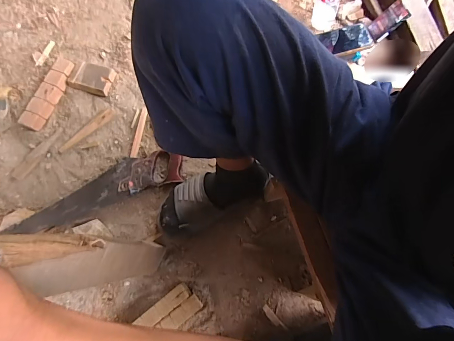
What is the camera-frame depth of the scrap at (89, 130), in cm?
72.5
